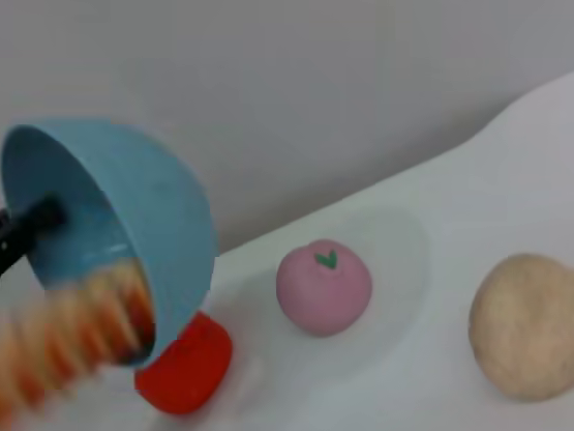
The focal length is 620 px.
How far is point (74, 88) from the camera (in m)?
0.53
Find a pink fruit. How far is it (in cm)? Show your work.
Location: (324, 281)
Edge pixels: (289, 253), (355, 319)
Size in the image = sqrt((355 - 289)^2 + (319 - 253)^2) = 93 px
True size: about 6.9 cm
Distance = focal length * true size / size in the image = 620 * 6.9 / 93 = 46.0 cm
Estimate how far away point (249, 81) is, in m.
0.49
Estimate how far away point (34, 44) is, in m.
0.50
